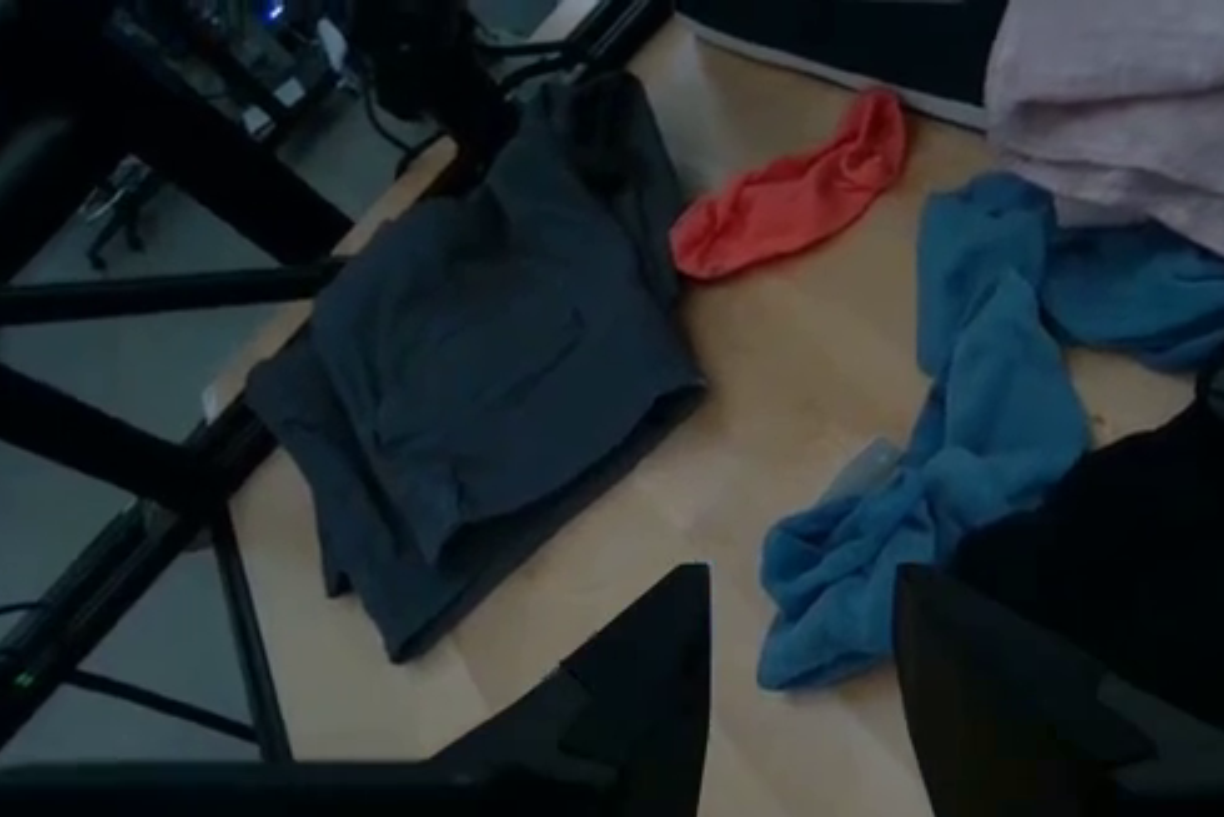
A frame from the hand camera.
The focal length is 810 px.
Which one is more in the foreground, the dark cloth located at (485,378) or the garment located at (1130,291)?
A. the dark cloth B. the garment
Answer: B.
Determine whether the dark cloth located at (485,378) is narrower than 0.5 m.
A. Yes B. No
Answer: A.
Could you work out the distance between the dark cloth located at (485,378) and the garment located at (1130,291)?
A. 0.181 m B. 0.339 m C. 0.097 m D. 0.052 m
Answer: B.
